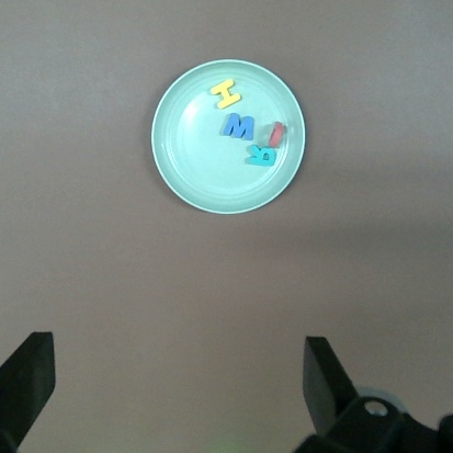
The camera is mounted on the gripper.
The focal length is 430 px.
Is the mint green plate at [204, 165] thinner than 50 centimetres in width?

yes

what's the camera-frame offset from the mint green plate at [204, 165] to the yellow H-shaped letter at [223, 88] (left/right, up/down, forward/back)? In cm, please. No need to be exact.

right 2, up 10 and back 2

